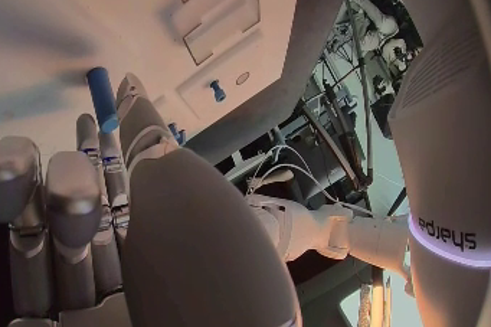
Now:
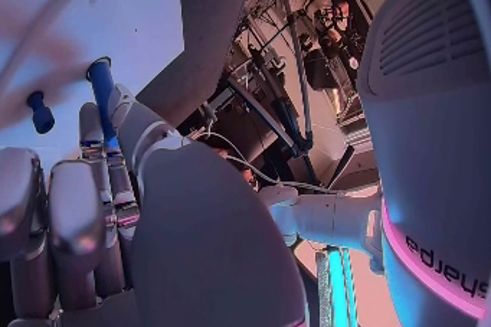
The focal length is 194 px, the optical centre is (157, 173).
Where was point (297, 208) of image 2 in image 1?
[350, 226]
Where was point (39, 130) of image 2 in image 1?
[218, 99]
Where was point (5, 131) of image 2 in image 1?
[190, 95]
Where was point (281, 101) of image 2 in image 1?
[348, 136]
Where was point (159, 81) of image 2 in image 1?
[260, 95]
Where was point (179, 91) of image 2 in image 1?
[268, 107]
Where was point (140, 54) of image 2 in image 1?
[259, 75]
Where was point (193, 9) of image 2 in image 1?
[291, 53]
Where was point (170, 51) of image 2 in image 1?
[273, 76]
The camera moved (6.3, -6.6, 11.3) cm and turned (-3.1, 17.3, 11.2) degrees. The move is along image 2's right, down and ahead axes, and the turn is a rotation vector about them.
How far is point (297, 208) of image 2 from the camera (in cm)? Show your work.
In image 1: (350, 226)
Lens distortion: too large to triangulate
Depth by eye ≈ 38.0 cm
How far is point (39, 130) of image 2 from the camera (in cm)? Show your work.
In image 1: (218, 99)
Lens distortion: too large to triangulate
Depth by eye ≈ 10.8 cm
